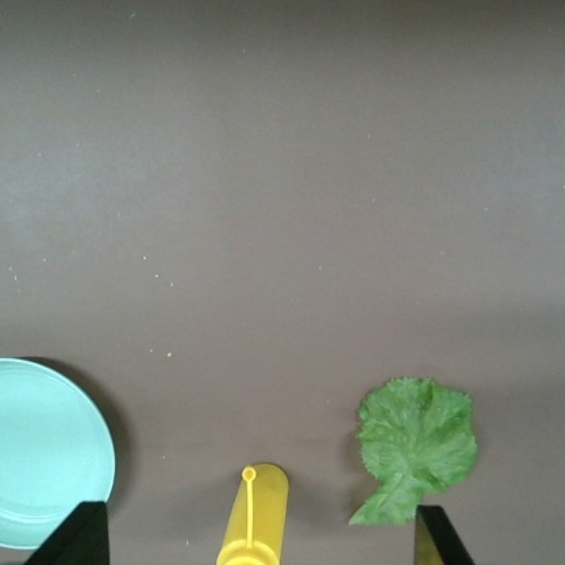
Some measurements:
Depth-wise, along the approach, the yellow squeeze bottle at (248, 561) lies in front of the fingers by 20 centimetres.
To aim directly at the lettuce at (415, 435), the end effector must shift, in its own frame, down.
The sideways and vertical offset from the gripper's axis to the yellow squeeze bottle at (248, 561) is 3 centimetres to the left and 14 centimetres down.
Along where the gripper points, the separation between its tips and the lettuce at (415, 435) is 33 centimetres.
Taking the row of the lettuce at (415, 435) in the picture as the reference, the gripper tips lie below it.
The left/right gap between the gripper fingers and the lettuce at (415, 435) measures 12 centimetres to the right.
